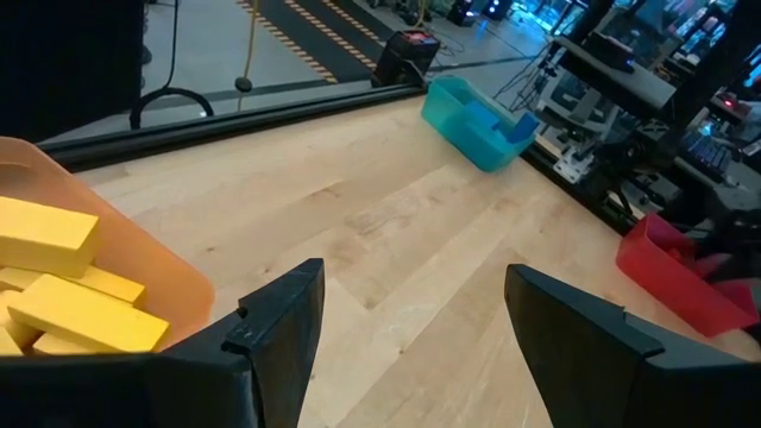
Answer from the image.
L/R of the orange tray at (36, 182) w.r.t. gripper	left
the orange tray forward offset from fingertips along the tool axis	17.5 centimeters
